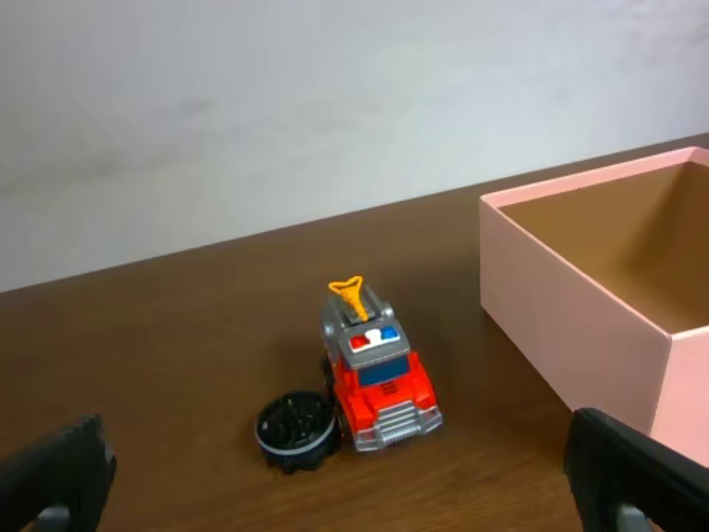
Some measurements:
<question>Could you tell me whether the black wheel at [297, 426] would fit into a gap 3 centimeters wide? (Y/N)</question>
<answer>N</answer>
